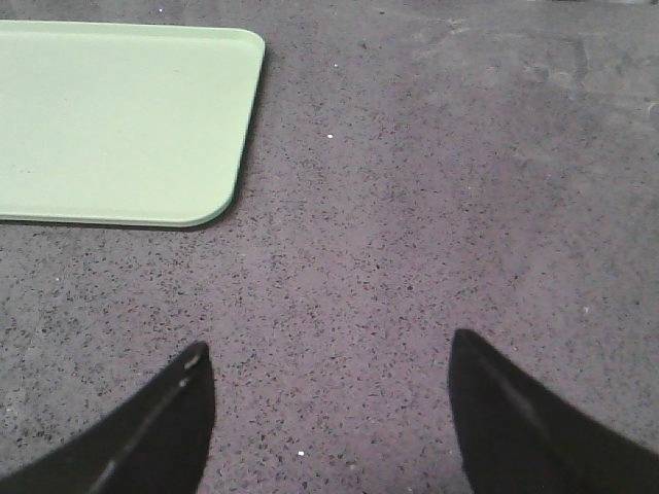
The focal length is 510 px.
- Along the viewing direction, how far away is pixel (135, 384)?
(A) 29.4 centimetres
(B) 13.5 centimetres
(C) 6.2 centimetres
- (A) 29.4 centimetres
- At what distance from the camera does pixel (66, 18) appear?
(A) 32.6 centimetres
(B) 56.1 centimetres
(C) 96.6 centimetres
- (B) 56.1 centimetres
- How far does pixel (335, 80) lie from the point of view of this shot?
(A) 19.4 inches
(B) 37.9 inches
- (A) 19.4 inches
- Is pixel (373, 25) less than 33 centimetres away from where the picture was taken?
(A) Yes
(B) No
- (B) No
